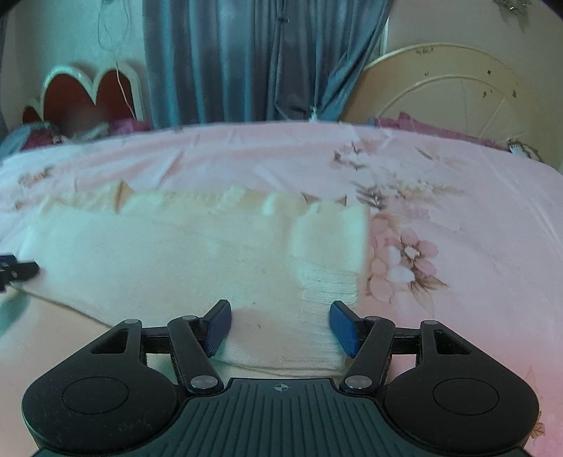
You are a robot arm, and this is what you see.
Which of these two is further from the camera: the surface at <225, 65>, the surface at <71, 301>? Answer in JSON. Answer: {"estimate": "surface at <225, 65>"}
Who is nearer to the camera, the surface at <385, 238> or the surface at <394, 66>? Answer in JSON. Answer: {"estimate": "surface at <385, 238>"}
Determine whether the surface at <273, 142> or the surface at <164, 80> is closer to the camera. Answer in JSON. Answer: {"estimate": "surface at <273, 142>"}
Length of the straight line joining the surface at <225, 65> and the surface at <394, 66>? In centimeters, please. Answer in JSON. Answer: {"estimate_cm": 93.0}
how far is the surface at <164, 80> from the surface at <417, 111> in real life
In centimeters, please. Answer in JSON. Answer: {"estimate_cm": 148.7}
Work out how far the surface at <417, 111> is from the camera's viewpoint. In centimeters, please. Answer in JSON. Answer: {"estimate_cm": 125.5}
